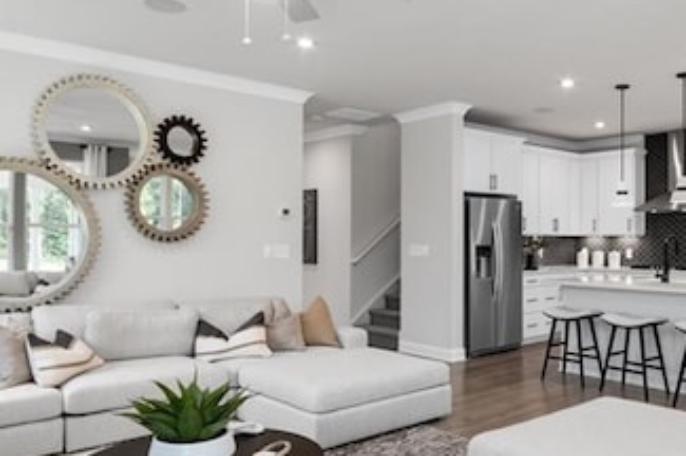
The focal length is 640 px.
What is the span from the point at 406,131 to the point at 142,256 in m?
3.08

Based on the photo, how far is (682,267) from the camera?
7478mm

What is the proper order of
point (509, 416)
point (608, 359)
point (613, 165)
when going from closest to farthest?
point (509, 416) → point (608, 359) → point (613, 165)

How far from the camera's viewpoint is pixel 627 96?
226 inches

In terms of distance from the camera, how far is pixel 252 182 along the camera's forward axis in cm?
584

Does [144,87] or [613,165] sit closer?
[144,87]

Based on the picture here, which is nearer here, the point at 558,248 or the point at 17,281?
the point at 17,281

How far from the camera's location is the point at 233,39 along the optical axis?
462 cm

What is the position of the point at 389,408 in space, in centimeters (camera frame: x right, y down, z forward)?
(31, 114, 406)

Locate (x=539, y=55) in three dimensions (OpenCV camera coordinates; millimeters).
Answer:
(1481, -1296, 4580)

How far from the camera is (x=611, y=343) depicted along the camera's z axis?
5.13 metres

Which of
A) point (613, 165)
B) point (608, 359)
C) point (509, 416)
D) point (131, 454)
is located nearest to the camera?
point (131, 454)

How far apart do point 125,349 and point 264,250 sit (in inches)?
63.2

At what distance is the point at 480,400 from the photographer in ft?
16.1

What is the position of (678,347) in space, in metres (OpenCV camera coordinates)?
(2.78, 1.00, 4.90)

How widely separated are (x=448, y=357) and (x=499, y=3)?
390cm

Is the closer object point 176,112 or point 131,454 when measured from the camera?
point 131,454

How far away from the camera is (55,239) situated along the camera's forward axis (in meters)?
4.96

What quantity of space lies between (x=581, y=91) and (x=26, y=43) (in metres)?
4.45

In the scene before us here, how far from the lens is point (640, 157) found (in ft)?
25.4

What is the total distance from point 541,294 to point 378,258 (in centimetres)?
211

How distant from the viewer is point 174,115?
5.44 metres

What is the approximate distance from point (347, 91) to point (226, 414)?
3977mm
